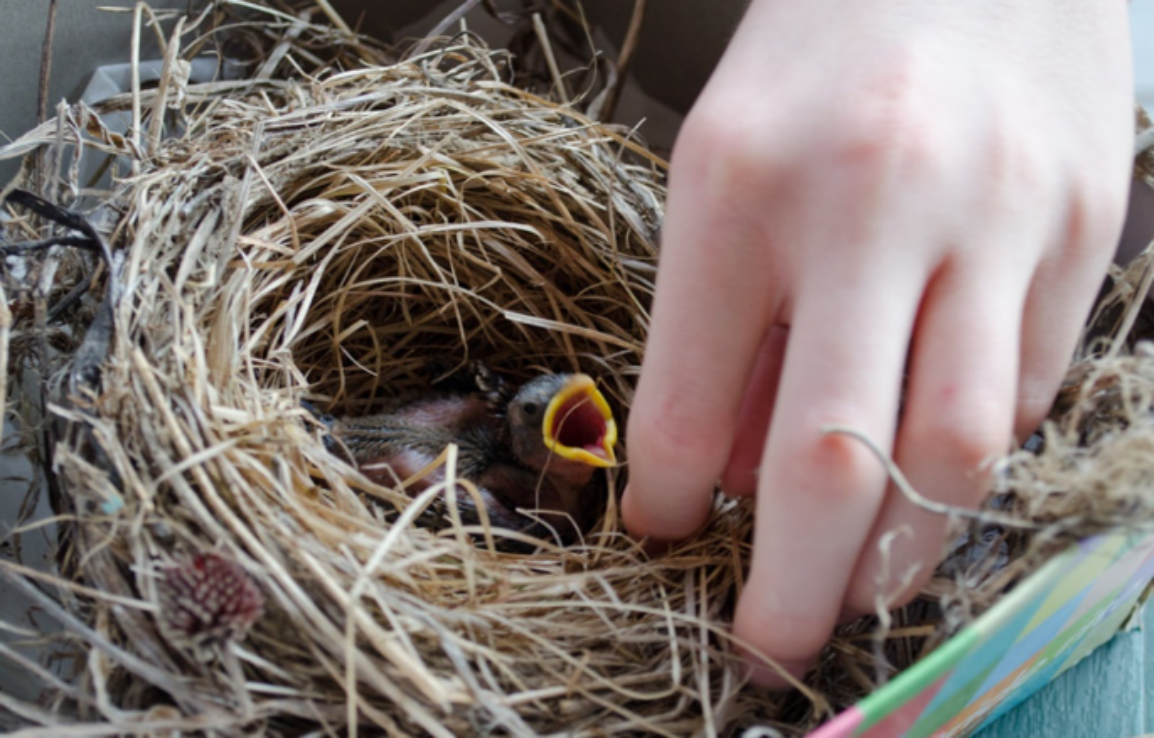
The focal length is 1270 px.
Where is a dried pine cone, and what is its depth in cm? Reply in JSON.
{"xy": [208, 600], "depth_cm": 22.0}
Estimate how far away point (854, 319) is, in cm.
21.0
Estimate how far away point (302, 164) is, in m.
0.33
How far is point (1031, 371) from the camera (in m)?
0.24
